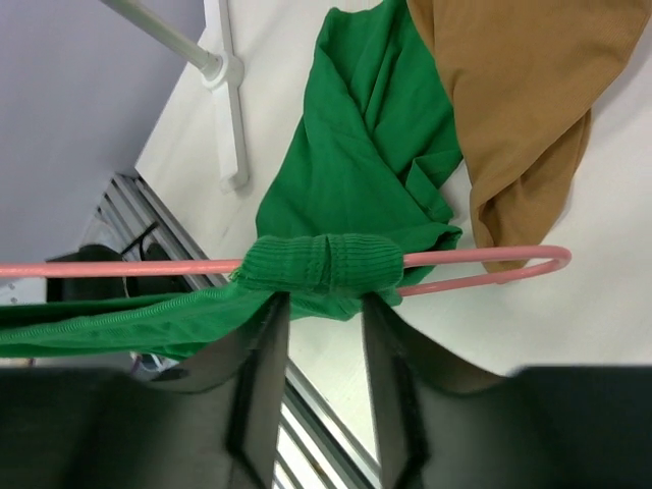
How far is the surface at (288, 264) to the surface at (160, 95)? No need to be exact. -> 26 in.
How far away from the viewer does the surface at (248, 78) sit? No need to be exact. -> 21 in.
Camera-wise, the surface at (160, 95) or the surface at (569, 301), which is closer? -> The surface at (569, 301).
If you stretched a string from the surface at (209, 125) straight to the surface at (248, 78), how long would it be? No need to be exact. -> 3 in.
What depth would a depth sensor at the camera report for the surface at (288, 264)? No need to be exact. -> 5 in.
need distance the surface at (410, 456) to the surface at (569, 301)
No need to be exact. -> 10 in.
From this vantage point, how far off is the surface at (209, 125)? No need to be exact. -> 22 in.
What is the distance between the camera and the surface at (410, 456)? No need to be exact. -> 3 in.
